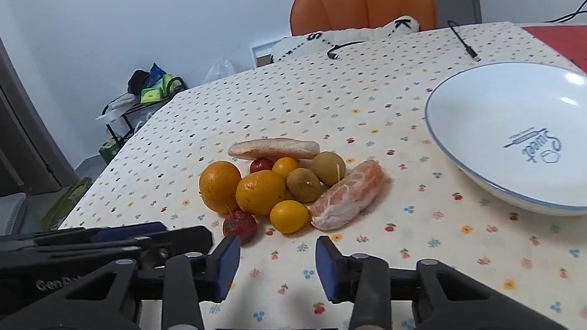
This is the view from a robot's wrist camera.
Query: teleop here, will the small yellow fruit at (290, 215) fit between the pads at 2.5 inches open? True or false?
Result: True
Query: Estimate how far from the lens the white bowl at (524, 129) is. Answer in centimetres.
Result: 22 centimetres
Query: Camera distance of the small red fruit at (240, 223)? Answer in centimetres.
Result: 23 centimetres
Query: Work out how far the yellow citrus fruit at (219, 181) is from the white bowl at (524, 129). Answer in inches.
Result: 11 inches
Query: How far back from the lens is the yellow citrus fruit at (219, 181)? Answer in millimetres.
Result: 257 millimetres
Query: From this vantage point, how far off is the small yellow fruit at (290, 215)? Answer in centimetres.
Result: 22 centimetres
